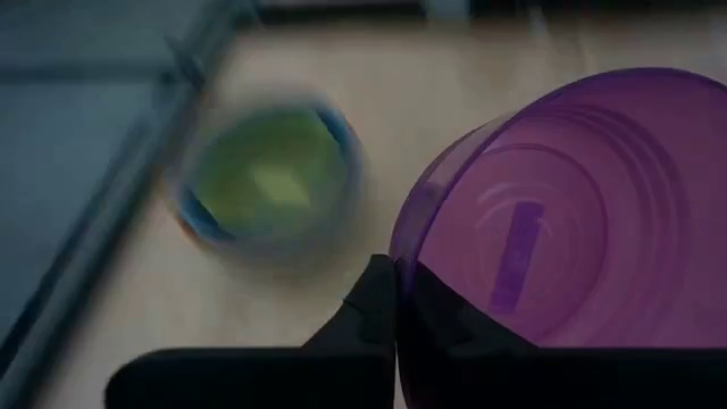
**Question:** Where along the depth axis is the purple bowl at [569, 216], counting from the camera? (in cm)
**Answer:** Approx. 13.6 cm.

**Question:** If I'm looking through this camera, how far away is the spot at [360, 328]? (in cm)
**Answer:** Approx. 6.4 cm.

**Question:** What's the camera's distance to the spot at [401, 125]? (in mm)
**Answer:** Approx. 384 mm.

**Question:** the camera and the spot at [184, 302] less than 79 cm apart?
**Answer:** Yes.

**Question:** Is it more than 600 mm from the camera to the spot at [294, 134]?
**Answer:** No.

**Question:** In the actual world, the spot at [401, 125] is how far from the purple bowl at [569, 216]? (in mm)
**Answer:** Approx. 266 mm.

